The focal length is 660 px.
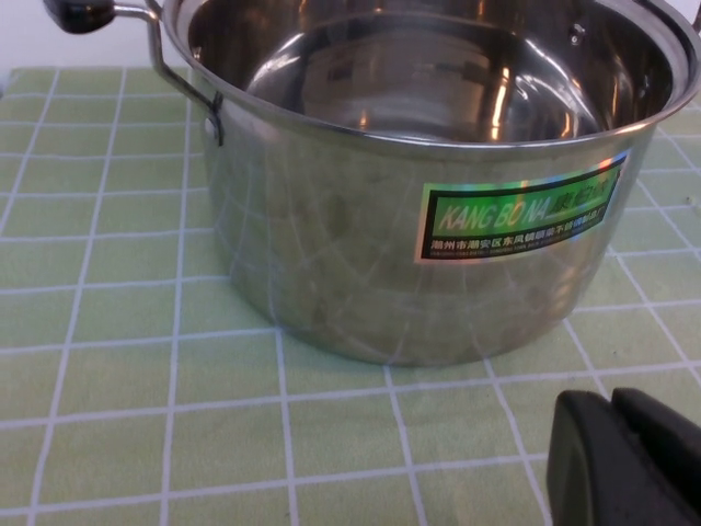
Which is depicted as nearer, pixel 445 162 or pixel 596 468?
pixel 596 468

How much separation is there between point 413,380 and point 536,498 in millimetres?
70

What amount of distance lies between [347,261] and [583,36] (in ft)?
0.680

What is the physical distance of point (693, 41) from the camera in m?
0.285

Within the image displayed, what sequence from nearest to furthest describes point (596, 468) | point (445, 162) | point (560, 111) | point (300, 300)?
point (596, 468) → point (445, 162) → point (300, 300) → point (560, 111)

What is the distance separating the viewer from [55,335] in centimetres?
30.8

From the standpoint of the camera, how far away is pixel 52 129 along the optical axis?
17.55 inches

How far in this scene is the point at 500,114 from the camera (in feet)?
1.384

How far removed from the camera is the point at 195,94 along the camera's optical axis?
25.9 cm

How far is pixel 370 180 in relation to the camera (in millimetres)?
227

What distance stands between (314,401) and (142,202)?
177 millimetres

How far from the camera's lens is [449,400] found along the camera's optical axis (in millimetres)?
291

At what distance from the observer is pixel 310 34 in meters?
0.403

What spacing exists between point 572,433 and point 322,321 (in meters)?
0.196

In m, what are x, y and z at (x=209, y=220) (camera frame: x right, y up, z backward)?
(-0.078, 0.029, -0.380)

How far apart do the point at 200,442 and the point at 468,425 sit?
111mm

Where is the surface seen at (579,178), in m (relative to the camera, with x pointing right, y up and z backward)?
(0.084, 0.034, -0.239)

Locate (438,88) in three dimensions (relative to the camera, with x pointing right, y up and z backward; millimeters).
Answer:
(60, 119, -432)

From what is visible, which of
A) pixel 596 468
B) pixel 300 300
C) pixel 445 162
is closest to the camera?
pixel 596 468

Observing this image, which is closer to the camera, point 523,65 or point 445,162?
point 445,162

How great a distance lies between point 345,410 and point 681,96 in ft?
0.603

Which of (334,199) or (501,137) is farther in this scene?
(501,137)

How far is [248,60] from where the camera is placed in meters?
0.363
